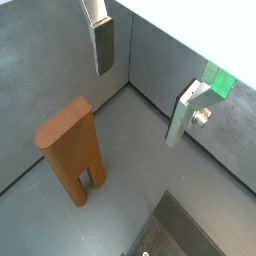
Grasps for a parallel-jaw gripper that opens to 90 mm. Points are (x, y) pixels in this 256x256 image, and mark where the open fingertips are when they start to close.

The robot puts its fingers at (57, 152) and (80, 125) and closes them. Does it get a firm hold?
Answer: No

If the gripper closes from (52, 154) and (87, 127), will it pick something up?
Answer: No

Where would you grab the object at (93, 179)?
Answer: [[36, 170], [100, 116]]

